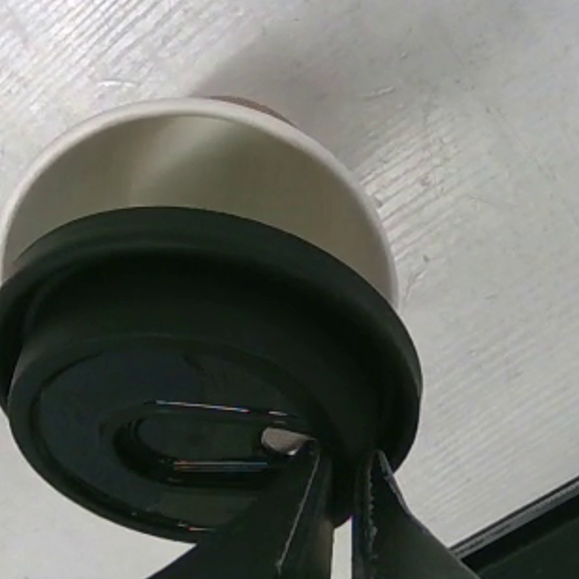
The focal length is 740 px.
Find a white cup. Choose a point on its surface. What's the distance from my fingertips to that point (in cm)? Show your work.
Where the fingertips would meet: pixel (343, 462), depth ≈ 14.9 cm
White cup: pixel (228, 156), depth ≈ 14.2 cm
Forward = object depth - fingertip depth = 14.2 - 14.9 = -0.7 cm
Right of the fingertips ≈ -2.2 cm
Down from the fingertips ≈ -6.0 cm
Total distance = √(forward² + right² + down²) = √((-0.7)² + (-2.2)² + (-6.0)²) = 6.4 cm
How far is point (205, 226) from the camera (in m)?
0.122
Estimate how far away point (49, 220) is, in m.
0.143
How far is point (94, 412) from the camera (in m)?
0.138
